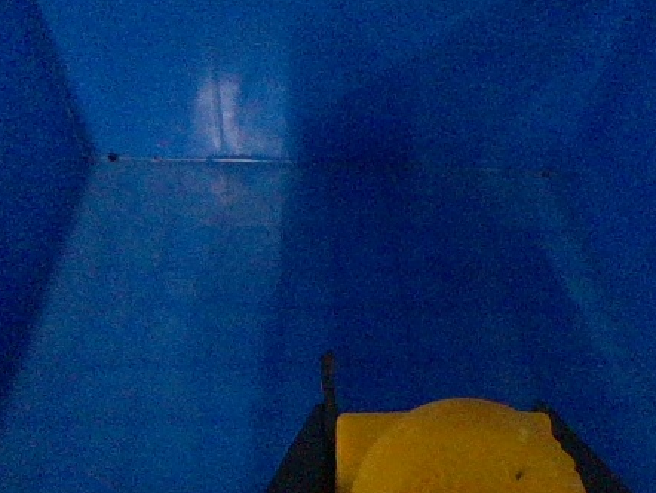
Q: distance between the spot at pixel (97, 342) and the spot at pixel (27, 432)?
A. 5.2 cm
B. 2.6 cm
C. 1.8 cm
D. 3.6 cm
A.
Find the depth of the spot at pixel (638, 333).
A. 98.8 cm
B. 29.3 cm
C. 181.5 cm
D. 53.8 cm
B.
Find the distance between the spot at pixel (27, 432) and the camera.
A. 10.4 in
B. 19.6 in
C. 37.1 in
A.
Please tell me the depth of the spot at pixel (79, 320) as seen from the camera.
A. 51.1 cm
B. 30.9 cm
B.
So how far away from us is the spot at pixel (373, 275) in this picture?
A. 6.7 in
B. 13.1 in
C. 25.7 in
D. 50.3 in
B.
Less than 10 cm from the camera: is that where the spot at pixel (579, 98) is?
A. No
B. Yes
A.
